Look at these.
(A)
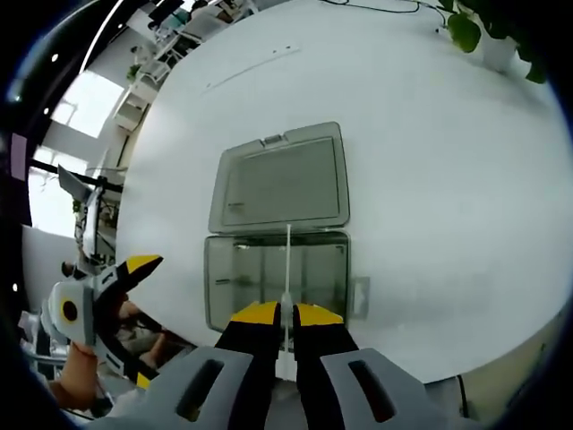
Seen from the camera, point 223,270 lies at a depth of 22 cm.
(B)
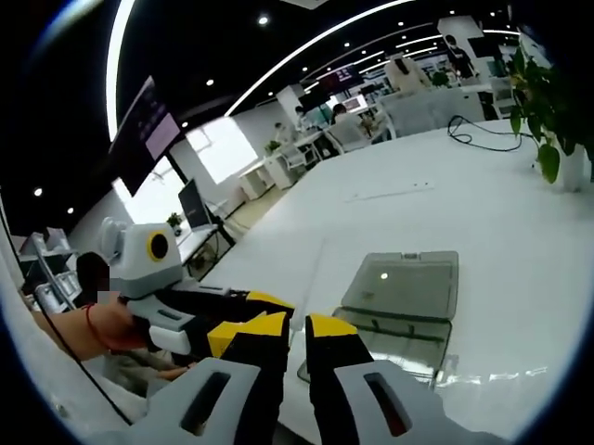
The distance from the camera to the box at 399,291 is 24 cm.
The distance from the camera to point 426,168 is 50 cm.
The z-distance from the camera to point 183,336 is 10 cm.
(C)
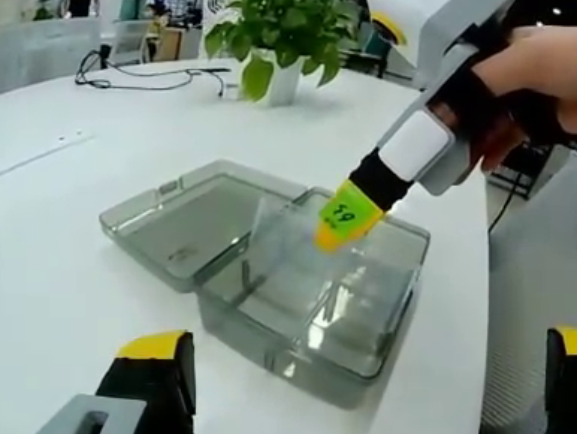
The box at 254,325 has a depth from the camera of 16 cm.
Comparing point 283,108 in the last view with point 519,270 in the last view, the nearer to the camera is point 519,270 in the last view.
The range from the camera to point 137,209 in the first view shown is 42 cm.
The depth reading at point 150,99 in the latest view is 62 cm.
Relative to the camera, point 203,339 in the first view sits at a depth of 25 cm.
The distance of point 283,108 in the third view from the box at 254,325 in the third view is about 61 cm.
